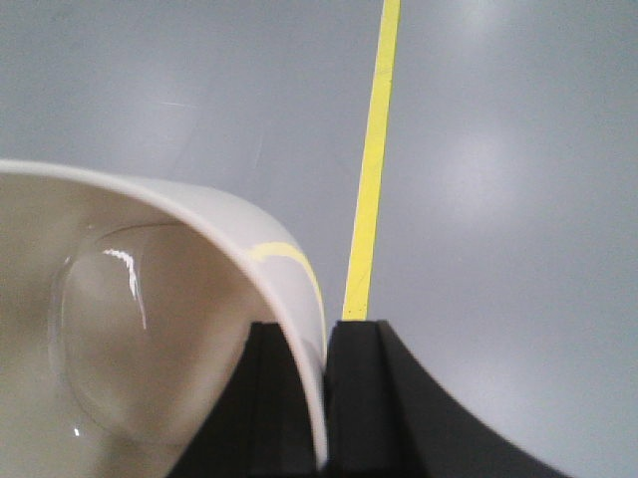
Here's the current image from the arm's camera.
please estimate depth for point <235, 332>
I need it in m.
Close to 0.18 m.
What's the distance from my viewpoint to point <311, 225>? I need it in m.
1.29 m or so.
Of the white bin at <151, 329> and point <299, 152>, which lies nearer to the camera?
The white bin at <151, 329>, it seems.
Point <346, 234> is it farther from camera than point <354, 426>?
yes
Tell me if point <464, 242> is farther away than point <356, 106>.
no
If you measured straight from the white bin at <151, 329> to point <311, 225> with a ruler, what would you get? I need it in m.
1.10 m
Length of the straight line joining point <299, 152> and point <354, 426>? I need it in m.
I get 1.37 m.
